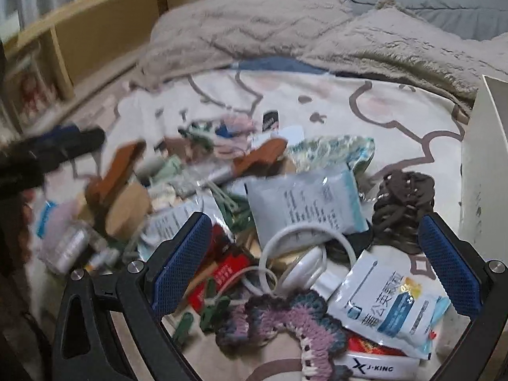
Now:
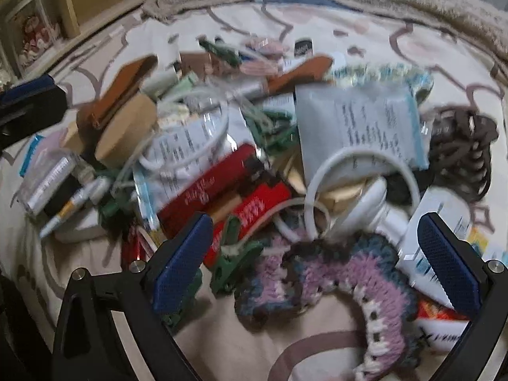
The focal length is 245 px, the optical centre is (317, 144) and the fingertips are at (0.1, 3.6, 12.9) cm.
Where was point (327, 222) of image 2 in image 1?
[275, 282]
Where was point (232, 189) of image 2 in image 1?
[210, 257]
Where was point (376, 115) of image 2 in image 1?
[314, 195]
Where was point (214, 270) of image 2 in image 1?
[201, 315]
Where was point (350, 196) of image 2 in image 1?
[293, 262]
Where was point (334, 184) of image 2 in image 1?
[282, 252]
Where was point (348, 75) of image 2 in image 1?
[304, 149]
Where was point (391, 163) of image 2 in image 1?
[329, 234]
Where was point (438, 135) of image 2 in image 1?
[381, 199]
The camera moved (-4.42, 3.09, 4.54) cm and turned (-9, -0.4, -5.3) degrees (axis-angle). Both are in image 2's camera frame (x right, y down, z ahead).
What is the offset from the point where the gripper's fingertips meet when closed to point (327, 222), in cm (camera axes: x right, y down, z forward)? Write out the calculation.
Match in image 1: (275, 282)
Lens distortion: too large to triangulate
Depth by eye ≈ 13.9 cm
Right of the camera ≈ 0.6 cm
Down from the camera ≈ 4.6 cm
Offset = (right, down, depth) − fingertips = (0.6, 4.6, 13.9) − (0.1, 3.6, 12.9) = (0.5, 1.0, 1.0) cm
Between the fingers? maybe
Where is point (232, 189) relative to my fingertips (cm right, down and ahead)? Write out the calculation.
Match in image 1: (210, 257)
Lens distortion: too large to triangulate
Depth by eye ≈ 14.3 cm
Right of the camera ≈ -5.2 cm
Down from the camera ≈ 2.8 cm
Offset = (right, down, depth) − fingertips = (-5.2, 2.8, 14.3) − (0.1, 3.6, 12.9) = (-5.3, -0.8, 1.4) cm
Between the fingers? no
